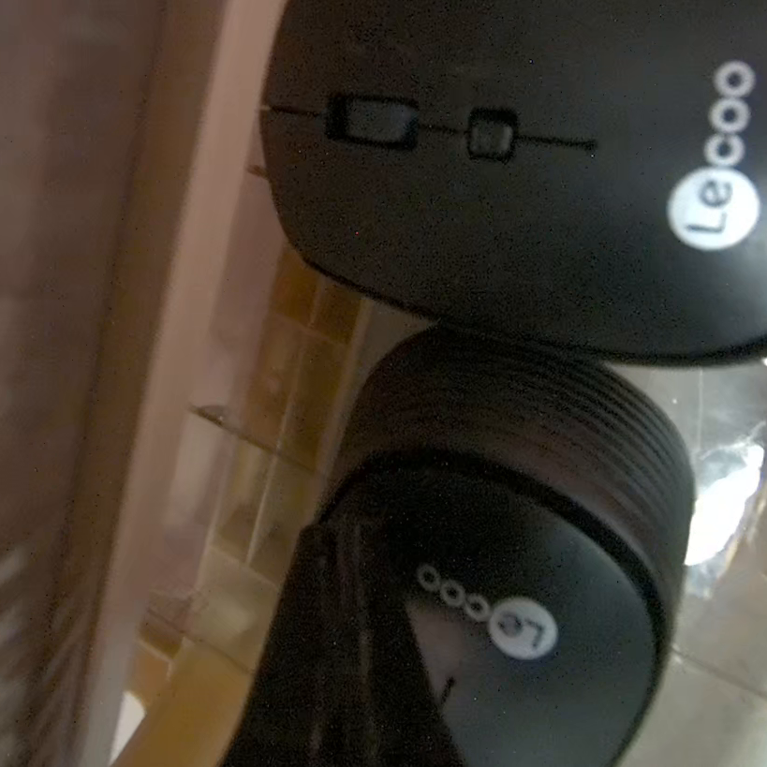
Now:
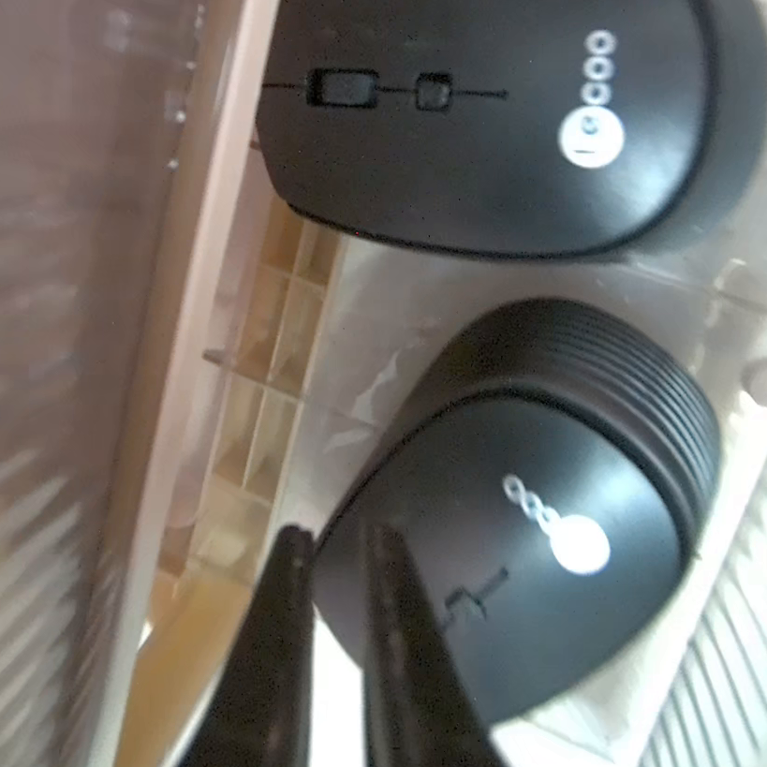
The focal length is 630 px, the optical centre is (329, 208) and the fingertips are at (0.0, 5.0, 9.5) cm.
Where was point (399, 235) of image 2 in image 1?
[441, 314]
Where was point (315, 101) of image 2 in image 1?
[336, 134]
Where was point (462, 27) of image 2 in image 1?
[536, 50]
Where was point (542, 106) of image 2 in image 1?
[646, 163]
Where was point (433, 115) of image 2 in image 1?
[489, 165]
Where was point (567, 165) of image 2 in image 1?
[677, 244]
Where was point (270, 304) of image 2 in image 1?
[281, 358]
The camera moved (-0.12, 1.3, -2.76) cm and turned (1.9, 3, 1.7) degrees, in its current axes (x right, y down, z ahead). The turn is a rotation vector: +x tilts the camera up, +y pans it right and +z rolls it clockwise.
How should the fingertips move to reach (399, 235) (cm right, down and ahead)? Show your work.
In image 1: (441, 314)
Lens distortion: small
Without the rotation = (441, 314) rotated by (-1.9, -3, -1.7) degrees = (411, 332)
Disparity in y = 332 - 235 = 97 px
Pixels from centre = 332 - 208 = 124 px
Depth = (focal length × move down - pixels from centre × move ahead) / disparity = (630 × 1.3 - 124 × (-2.76)) / 97 = (819 - (-342.24)) / 97 = 1161.24 / 97 = 12.0 cm
Right of the camera = (x - centre x) × depth / focal length = (399 - 329) × 12.0 / 630 = 1.3 cm
Down from the camera = (y - centre y) × depth / focal length = (235 - 208) × 12.0 / 630 = 0.5 cm
Offset = (right, down, depth) - fingertips = (1.3, 0.5, 12.0) - (0.0, 5.0, 9.5) = (1.3, -4.5, 2.5) cm
Is that point where the fingertips would close? no
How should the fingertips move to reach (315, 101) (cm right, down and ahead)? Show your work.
In image 1: (336, 134)
Lens distortion: small
Without the rotation = (336, 134) rotated by (-1.9, -3, -1.7) degrees = (301, 155)
Disparity in y = 155 - 101 = 54 px
Pixels from centre = 155 - 208 = -53 px
Depth = (focal length × move down - pixels from centre × move ahead) / disparity = (630 × 1.3 - (-53) × (-2.76)) / 54 = (819 - 146.28) / 54 = 672.72 / 54 = 12.5 cm
Right of the camera = (x - centre x) × depth / focal length = (315 - 329) × 12.5 / 630 = -0.3 cm
Down from the camera = (y - centre y) × depth / focal length = (101 - 208) × 12.5 / 630 = -2.1 cm
Offset = (right, down, depth) - fingertips = (-0.3, -2.1, 12.5) - (0.0, 5.0, 9.5) = (-0.3, -7.1, 3.0) cm
Is that point where the fingertips would close? no
